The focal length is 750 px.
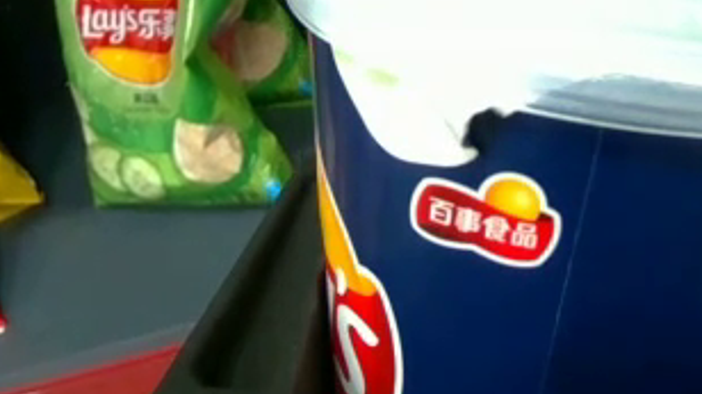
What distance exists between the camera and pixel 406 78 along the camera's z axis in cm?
7.3

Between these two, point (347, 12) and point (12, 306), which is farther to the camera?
point (12, 306)

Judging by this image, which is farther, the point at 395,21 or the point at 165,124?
the point at 165,124

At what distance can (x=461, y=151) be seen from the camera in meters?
0.074

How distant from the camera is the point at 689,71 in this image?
0.066m

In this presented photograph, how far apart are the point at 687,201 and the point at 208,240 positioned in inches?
17.26

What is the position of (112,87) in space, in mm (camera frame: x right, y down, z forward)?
(-140, -66, 475)

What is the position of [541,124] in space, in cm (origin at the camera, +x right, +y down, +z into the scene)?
(1.8, -0.7, 7.0)

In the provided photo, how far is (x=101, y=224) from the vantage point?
54.6 centimetres

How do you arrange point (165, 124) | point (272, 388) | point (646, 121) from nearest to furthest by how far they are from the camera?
1. point (646, 121)
2. point (272, 388)
3. point (165, 124)

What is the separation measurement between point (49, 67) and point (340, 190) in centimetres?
63.1

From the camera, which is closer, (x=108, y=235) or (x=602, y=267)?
(x=602, y=267)

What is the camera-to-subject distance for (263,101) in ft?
1.821

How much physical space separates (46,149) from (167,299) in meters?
0.230

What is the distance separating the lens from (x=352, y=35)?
2.98 inches

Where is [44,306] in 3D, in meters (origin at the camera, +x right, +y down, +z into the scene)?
(-0.190, 0.068, 0.505)

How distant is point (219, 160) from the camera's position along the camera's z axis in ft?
1.509

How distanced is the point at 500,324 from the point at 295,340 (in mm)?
28

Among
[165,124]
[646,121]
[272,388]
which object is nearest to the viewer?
[646,121]

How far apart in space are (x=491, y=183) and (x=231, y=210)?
44.0 cm

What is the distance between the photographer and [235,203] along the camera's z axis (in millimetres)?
488

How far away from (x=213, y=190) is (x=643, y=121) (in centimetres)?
42.3

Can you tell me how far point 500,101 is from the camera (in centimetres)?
7.0
